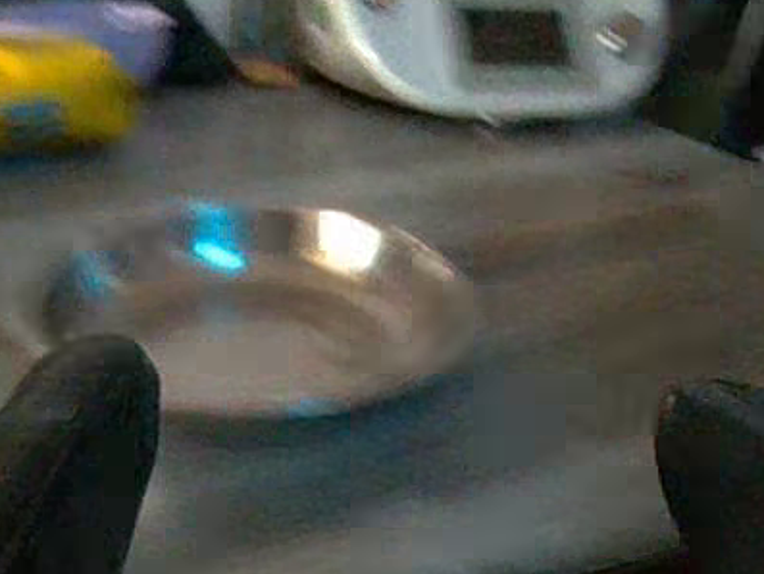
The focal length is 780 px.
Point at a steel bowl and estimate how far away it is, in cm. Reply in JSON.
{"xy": [270, 313], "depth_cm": 30.0}
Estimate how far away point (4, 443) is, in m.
0.07
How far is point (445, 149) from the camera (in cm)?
50.4
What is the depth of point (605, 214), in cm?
41.9
